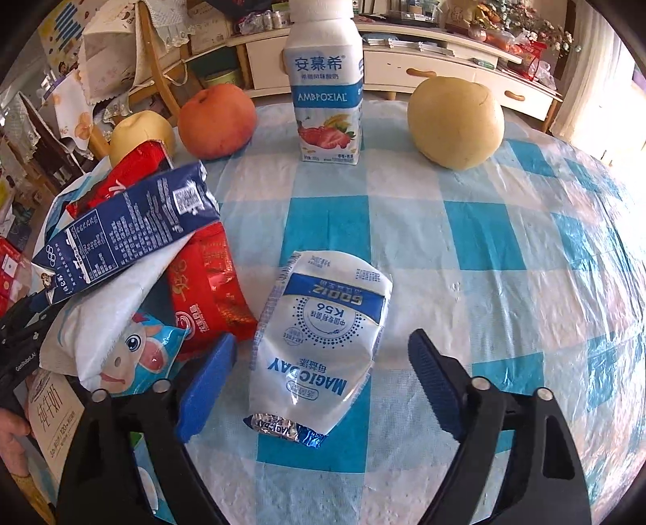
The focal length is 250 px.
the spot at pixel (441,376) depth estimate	73 mm
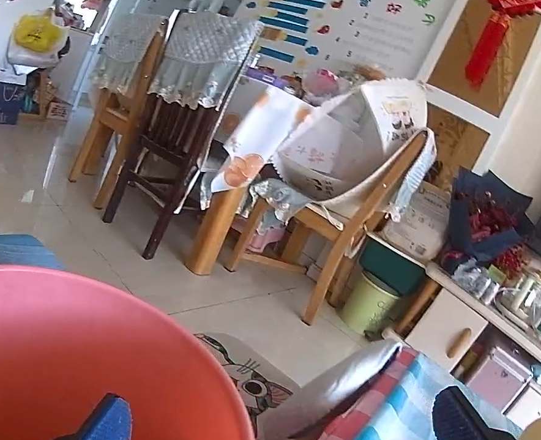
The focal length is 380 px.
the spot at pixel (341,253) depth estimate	1420 mm
